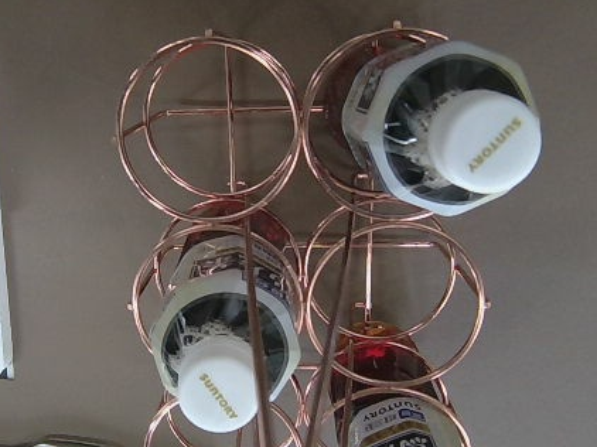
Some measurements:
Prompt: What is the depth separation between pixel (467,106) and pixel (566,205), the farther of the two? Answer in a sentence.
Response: Depth-wise, pixel (566,205) exceeds pixel (467,106) by 7.0 inches.

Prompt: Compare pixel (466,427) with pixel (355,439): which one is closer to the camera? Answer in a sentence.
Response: The nearer to the camera, of pixel (466,427) and pixel (355,439), is pixel (355,439).

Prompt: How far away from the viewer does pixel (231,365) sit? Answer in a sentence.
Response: From the viewpoint of this photo, pixel (231,365) is 9.9 inches away.

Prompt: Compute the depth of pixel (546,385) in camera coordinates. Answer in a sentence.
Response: Seen from the camera, pixel (546,385) lies at a depth of 17.9 inches.

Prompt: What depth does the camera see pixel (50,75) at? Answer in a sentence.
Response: Seen from the camera, pixel (50,75) lies at a depth of 16.3 inches.

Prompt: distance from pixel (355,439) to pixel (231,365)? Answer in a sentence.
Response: Going straight from pixel (355,439) to pixel (231,365) covers 5.0 inches.

